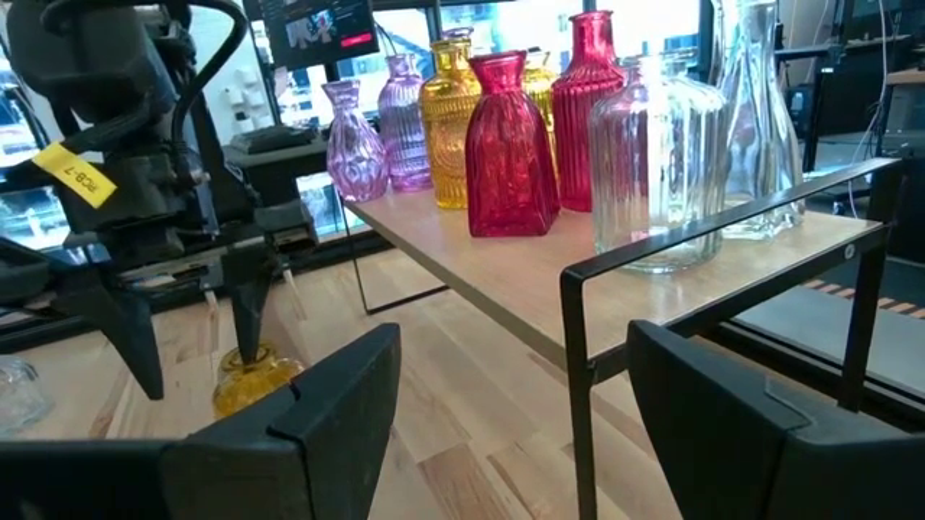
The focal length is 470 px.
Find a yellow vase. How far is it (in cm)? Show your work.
Position in the image: (451, 93)
Edge pixels: (437, 202), (457, 38)
Size in pixels = sqrt((457 - 437)**2 + (202 - 38)**2) = 165 px
Real size ~ 12.7 cm
Depth = focal length * real size / size in pixels = 470 * 12.7 / 165 = 36.2 cm
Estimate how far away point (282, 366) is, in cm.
31.8
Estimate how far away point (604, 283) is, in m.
0.218
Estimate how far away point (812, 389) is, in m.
0.349
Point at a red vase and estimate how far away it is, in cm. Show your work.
Position in the image: (509, 153)
Edge pixels: (466, 146), (548, 142)
Size in pixels = sqrt((548 - 466)**2 + (146 - 142)**2) = 82 px
Real size ~ 5.2 cm
Depth = focal length * real size / size in pixels = 470 * 5.2 / 82 = 29.8 cm
